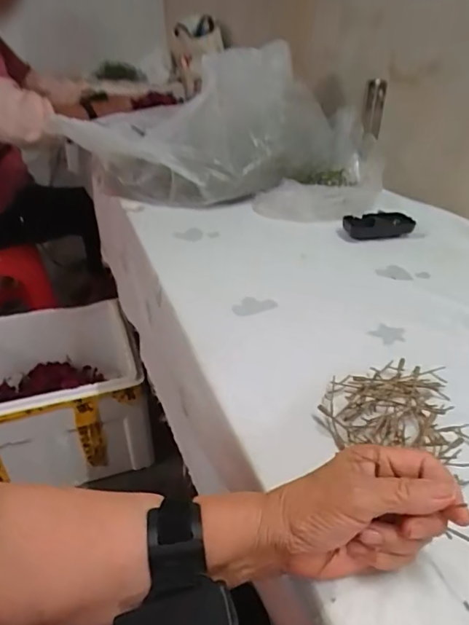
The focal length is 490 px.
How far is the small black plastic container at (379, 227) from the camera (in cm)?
76.6
